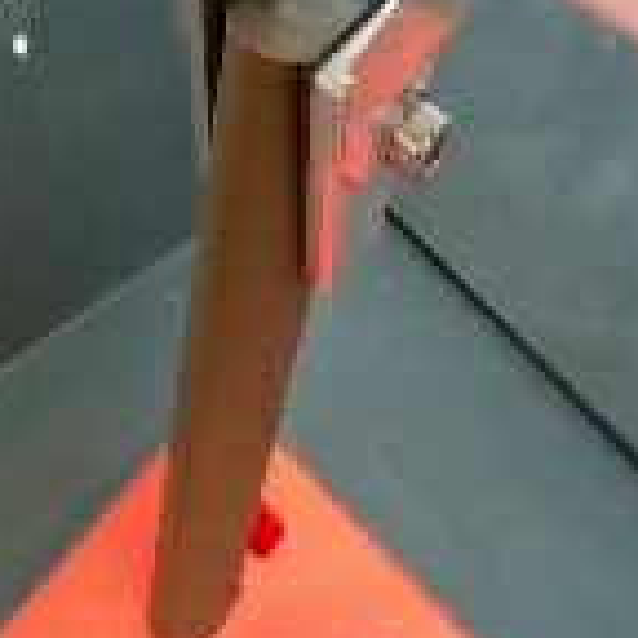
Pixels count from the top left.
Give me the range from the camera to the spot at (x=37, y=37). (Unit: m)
0.304 m
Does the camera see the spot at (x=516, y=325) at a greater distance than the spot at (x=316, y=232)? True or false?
True
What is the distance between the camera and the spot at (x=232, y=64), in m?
0.122 m
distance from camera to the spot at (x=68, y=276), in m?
0.357 m
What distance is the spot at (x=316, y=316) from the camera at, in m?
0.415 m
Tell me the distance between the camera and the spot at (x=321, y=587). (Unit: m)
0.271 m
